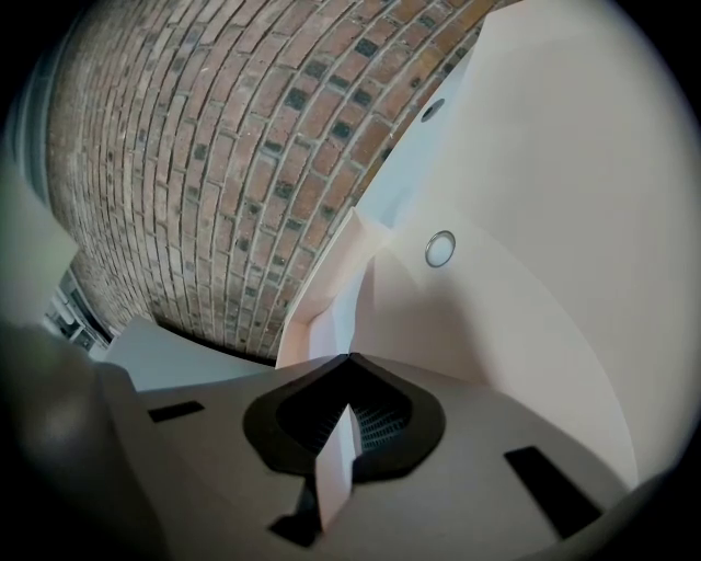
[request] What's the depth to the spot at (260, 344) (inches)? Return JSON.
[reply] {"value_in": 29}
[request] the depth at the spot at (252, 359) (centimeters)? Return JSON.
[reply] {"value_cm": 80}
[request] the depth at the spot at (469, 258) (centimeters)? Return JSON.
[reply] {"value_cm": 9}
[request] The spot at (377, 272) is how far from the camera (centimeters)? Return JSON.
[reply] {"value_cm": 18}
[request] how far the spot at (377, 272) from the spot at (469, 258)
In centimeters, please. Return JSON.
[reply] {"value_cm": 10}
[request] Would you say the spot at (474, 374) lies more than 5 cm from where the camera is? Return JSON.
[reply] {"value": true}
